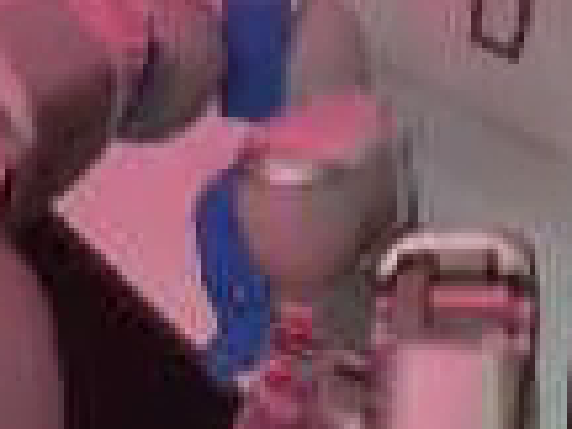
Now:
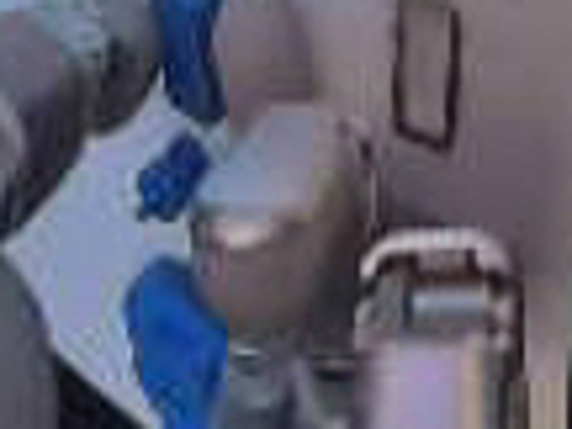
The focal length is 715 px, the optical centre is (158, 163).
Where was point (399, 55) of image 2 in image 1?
out of view
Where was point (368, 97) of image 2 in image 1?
[449, 6]
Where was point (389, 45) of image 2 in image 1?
out of view
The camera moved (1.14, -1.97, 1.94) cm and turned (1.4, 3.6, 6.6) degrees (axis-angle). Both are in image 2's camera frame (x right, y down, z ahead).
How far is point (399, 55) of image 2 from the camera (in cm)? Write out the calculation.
In image 1: out of view, so can't triangulate
Depth by eye ≈ 11.9 cm
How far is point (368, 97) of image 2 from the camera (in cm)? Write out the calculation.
In image 1: (449, 6)
Lens distortion: too large to triangulate
Depth by eye ≈ 12.9 cm
